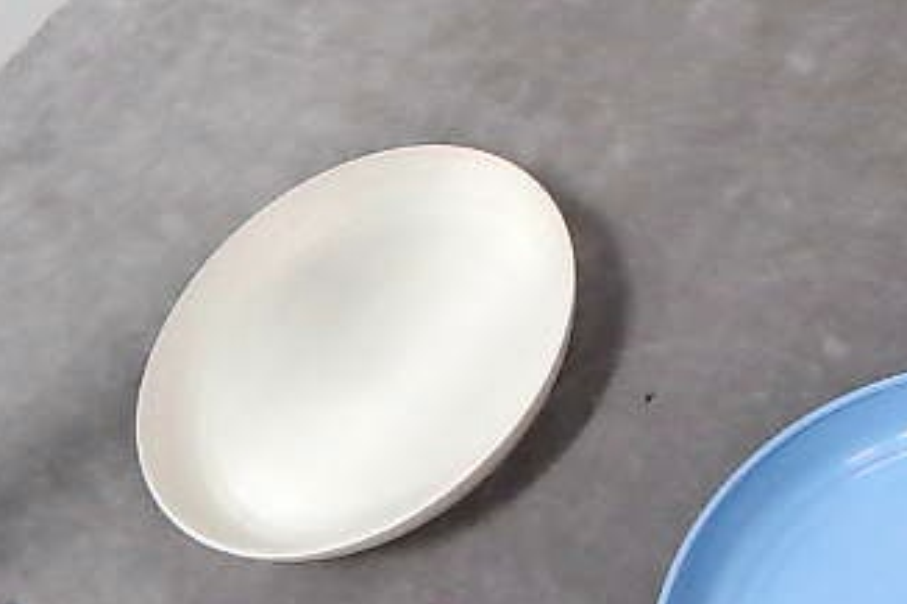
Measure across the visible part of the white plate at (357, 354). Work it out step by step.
True size ≈ 19.5 cm
Edges: (184, 528), (533, 180)
Size in the image = √((533 - 184)² + (528 - 180)²) = 493 px
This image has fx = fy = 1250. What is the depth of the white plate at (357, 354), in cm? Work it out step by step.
Depth = focal length × true size / size in the image = 1250 × 19.5 / 493 = 49.4 cm
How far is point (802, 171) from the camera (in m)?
0.490
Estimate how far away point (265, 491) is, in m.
0.503
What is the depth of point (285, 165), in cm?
63.0
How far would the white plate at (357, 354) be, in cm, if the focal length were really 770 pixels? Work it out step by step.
Depth = focal length × true size / size in the image = 770 × 19.5 / 493 = 30.5 cm
